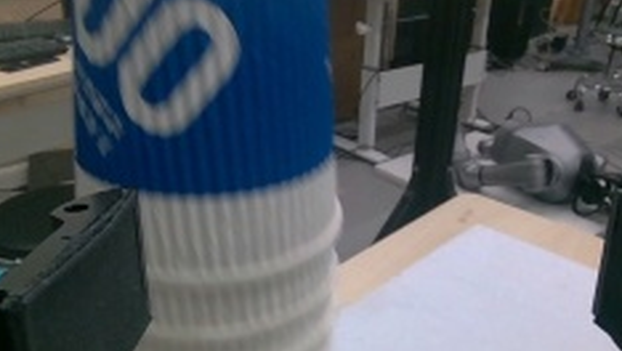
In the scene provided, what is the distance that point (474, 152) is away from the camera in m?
2.41

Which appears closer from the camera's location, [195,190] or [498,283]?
[195,190]

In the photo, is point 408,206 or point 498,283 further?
point 408,206

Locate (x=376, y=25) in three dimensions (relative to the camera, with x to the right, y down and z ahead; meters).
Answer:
(0.257, -0.585, 2.298)

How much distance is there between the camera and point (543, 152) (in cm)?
198.4

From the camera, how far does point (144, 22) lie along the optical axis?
0.12 meters

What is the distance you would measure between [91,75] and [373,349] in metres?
0.43

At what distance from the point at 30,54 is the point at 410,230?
1.12 metres

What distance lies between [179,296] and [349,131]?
2626 mm

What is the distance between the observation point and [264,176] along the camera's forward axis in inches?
5.24

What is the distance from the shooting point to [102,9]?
0.404ft

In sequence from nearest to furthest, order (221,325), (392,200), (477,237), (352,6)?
(221,325), (477,237), (392,200), (352,6)

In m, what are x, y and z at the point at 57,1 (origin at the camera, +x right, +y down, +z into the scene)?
(-0.818, -0.559, 1.905)

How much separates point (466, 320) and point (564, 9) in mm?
4859

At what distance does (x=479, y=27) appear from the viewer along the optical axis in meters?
2.79

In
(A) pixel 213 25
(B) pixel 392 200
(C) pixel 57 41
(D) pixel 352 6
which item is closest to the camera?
(A) pixel 213 25

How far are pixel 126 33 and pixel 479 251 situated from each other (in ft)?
2.00

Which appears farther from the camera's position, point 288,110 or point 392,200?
point 392,200

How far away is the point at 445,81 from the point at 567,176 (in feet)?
2.63

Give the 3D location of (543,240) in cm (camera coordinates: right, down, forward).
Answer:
(29.0, 8.2, 70.8)

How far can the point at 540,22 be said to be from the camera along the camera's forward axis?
4327mm

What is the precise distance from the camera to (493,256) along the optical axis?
65.8cm

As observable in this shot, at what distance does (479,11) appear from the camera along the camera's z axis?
2.74 meters
